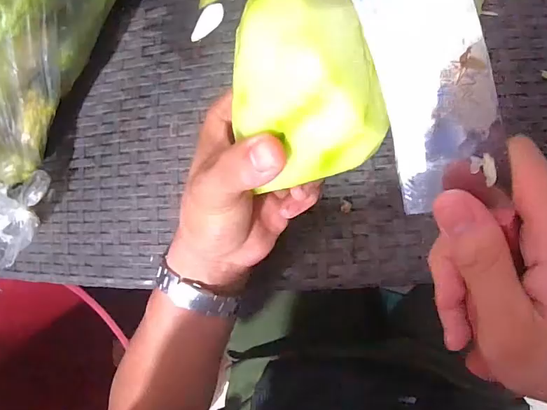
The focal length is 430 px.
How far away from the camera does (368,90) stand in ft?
0.540

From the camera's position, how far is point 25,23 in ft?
0.792

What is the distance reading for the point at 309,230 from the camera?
1.079ft

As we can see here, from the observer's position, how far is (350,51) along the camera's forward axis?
0.518 feet

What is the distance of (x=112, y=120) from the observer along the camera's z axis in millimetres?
372

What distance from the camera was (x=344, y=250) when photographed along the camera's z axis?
322 millimetres

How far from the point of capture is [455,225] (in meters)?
0.157

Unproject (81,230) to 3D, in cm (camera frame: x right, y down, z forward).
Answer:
(-17.7, 2.6, 37.1)

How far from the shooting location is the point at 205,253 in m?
0.258

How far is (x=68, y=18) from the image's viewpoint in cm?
28.8
